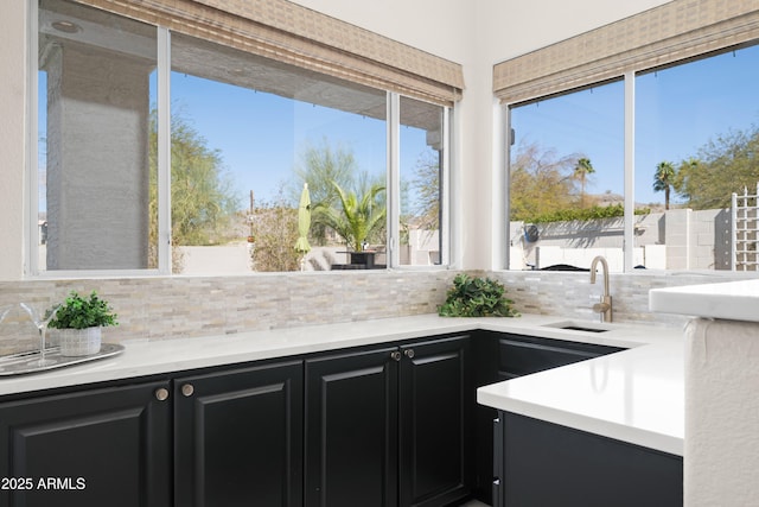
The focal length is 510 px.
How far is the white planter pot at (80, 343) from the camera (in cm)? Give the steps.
Edges: (58, 343), (102, 340)
Real size ≈ 14.8 cm
Size in the image = sqrt((102 - 58)^2 + (343 - 340)^2) = 44 px
Depth = focal length * real size / size in the image = 510 * 14.8 / 44 = 171.5 cm
